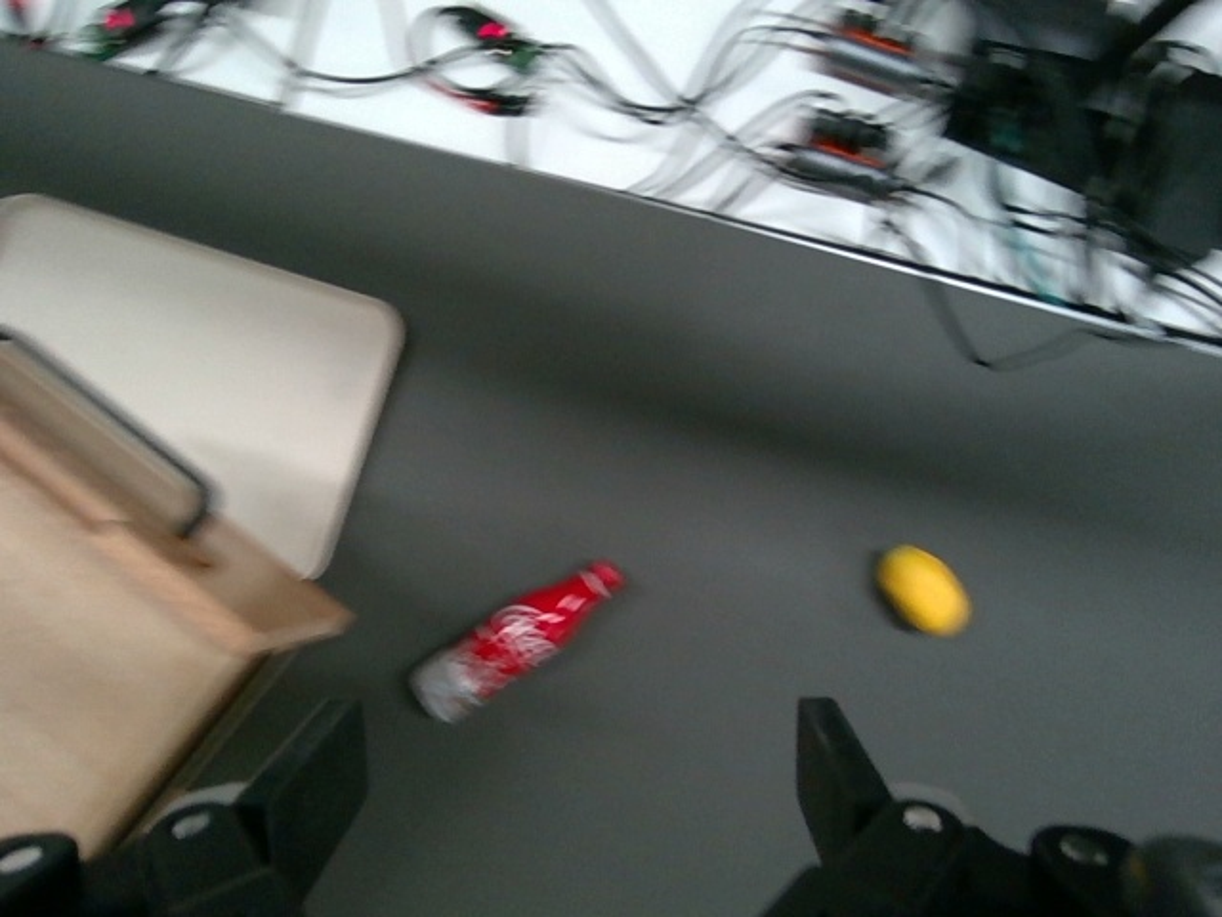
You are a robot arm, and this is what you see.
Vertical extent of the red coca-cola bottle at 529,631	4.9 centimetres
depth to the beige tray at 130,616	31.2 centimetres
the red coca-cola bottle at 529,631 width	5.5 centimetres
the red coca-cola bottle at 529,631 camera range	62.0 centimetres
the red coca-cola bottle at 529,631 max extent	20.0 centimetres
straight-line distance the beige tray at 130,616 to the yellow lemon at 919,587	59.0 centimetres
